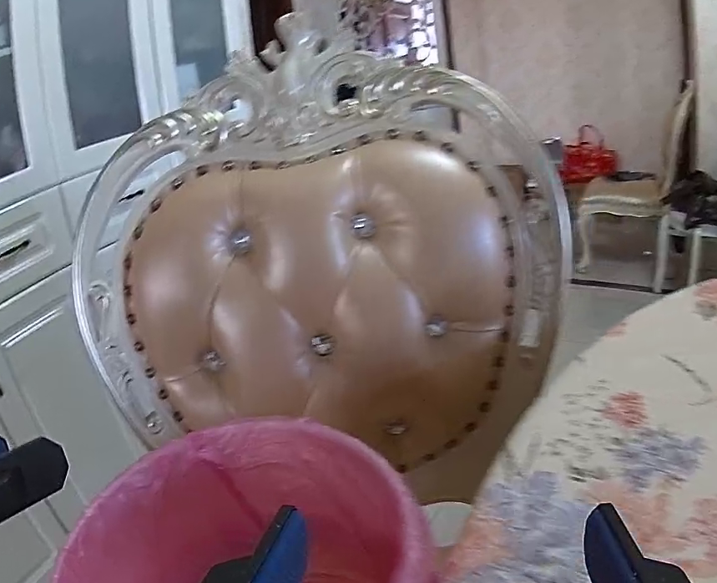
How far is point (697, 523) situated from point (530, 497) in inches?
4.40

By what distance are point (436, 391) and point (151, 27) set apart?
1.40 meters

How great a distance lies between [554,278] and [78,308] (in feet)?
1.70

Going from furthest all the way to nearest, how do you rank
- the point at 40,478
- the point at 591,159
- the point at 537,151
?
the point at 591,159
the point at 537,151
the point at 40,478

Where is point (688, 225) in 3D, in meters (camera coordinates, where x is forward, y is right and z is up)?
(1.963, 1.446, 0.361)

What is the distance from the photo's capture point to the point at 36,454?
0.14 meters

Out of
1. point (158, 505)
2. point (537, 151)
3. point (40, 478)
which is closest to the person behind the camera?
point (40, 478)

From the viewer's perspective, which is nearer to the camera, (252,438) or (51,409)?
(252,438)

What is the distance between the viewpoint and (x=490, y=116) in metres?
0.51

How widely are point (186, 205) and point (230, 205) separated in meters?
0.05

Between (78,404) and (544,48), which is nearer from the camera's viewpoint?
(78,404)

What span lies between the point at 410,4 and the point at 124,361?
10.301ft

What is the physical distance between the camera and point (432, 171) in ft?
1.69

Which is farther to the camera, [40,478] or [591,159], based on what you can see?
[591,159]

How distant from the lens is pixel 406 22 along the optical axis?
3.03 metres

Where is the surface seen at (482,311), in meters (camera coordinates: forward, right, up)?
(0.528, 0.130, -0.019)

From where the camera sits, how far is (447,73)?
0.51 meters

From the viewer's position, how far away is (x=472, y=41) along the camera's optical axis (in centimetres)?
377.9

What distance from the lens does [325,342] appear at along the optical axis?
0.52m

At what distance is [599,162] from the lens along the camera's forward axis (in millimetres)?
3413

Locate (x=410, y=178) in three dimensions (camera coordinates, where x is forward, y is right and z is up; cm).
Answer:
(51.5, 5.0, 11.6)

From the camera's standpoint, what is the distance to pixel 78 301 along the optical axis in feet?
1.68

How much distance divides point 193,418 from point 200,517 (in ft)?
0.67
